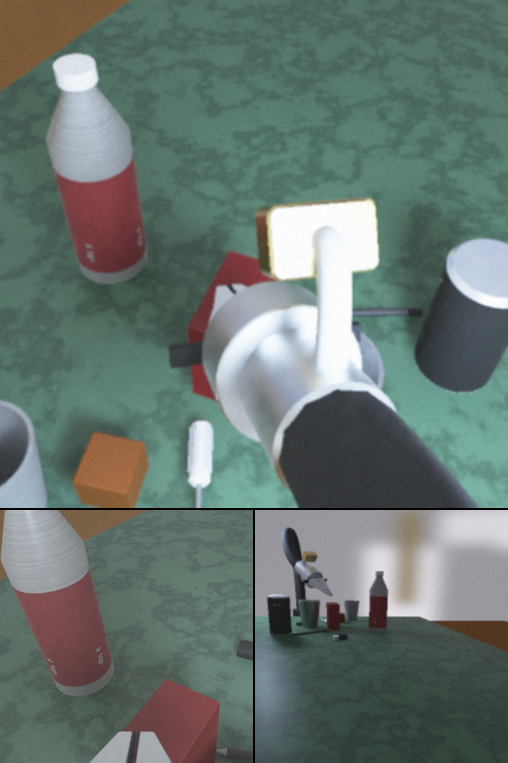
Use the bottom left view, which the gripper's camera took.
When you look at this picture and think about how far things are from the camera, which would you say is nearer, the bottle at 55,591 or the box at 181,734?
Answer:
box
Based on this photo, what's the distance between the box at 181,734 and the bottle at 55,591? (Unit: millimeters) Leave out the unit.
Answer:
148
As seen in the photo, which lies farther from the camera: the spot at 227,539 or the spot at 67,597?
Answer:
spot at 227,539
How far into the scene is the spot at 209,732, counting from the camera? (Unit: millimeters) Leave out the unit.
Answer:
189
